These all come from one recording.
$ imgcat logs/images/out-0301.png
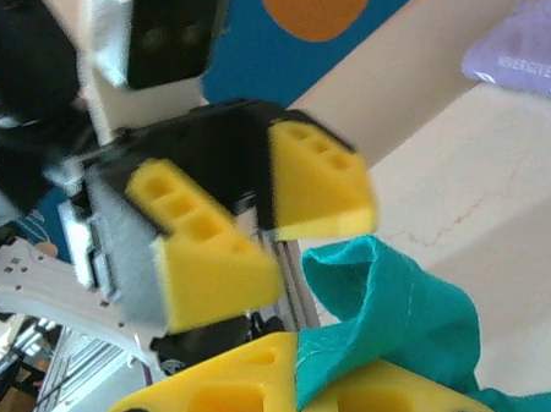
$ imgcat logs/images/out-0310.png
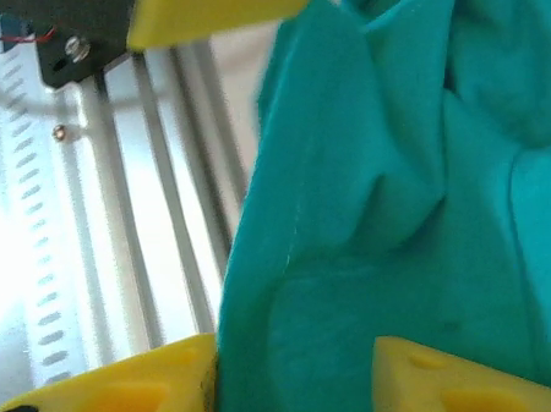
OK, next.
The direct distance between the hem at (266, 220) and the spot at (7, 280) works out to 252 millimeters.
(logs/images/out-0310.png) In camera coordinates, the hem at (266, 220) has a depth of 96 millimeters.
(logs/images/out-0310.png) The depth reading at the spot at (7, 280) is 290 millimeters.
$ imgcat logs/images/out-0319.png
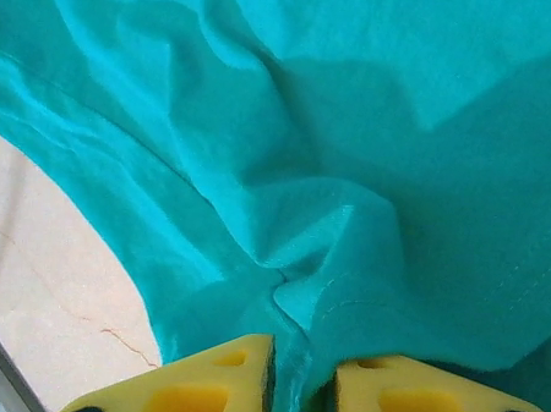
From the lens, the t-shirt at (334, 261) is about 122 millimeters away.
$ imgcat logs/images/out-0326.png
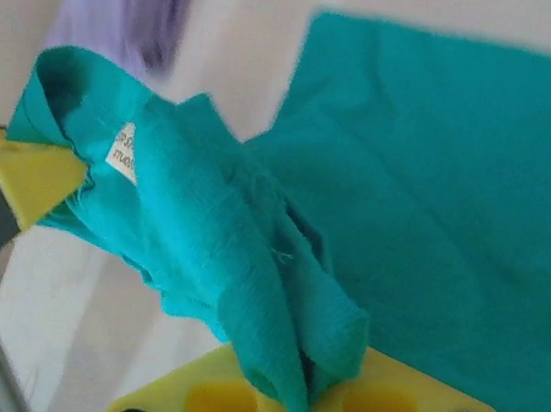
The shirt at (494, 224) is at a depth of 209 millimeters.
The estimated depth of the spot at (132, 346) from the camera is 413 millimeters.
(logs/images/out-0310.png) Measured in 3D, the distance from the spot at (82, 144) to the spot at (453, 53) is 211 millimeters.
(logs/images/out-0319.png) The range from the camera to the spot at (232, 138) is 156 millimeters.
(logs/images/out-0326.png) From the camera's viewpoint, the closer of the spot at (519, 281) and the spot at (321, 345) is the spot at (321, 345).
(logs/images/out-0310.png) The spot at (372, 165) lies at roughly 122 millimeters from the camera.
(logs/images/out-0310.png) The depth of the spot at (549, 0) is 141 millimeters.
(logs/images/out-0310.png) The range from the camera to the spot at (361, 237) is 123 millimeters.
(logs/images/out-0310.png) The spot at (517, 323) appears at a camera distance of 116 millimeters.
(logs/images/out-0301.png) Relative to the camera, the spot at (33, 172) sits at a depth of 282 millimeters.
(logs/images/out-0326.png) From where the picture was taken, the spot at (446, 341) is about 203 millimeters away.
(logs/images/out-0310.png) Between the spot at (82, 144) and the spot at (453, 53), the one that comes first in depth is the spot at (453, 53).
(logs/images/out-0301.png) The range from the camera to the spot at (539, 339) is 366 millimeters.
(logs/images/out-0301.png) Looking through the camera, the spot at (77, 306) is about 449 millimeters away.
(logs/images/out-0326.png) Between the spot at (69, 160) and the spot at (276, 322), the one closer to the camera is the spot at (276, 322).
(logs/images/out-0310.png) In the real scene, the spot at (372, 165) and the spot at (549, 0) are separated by 81 millimeters, point to point.
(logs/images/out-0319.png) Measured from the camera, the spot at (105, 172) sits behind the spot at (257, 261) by 73 millimeters.
